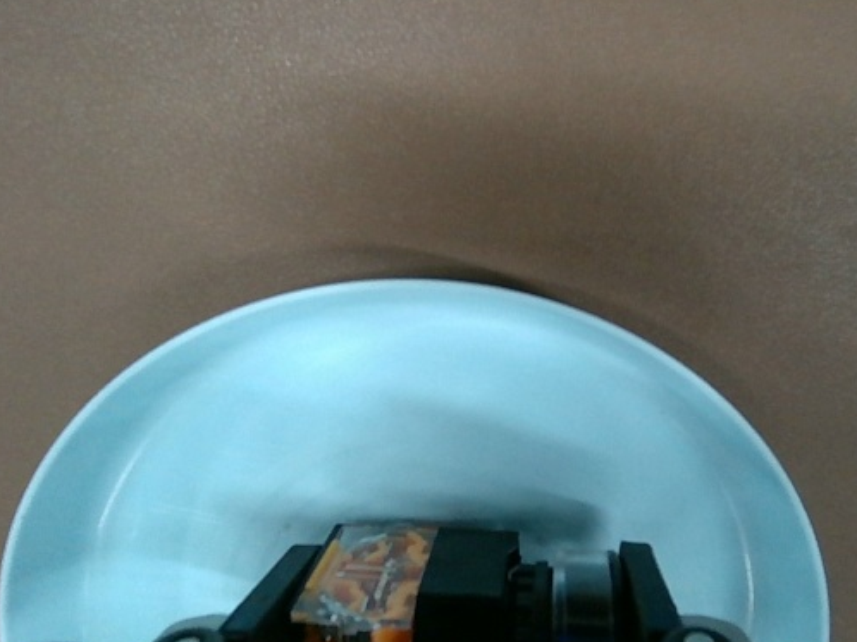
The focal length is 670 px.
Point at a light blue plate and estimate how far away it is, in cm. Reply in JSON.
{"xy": [310, 410], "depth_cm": 15.1}
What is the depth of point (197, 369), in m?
0.142
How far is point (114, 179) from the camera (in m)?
0.139
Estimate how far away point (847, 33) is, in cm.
13.5
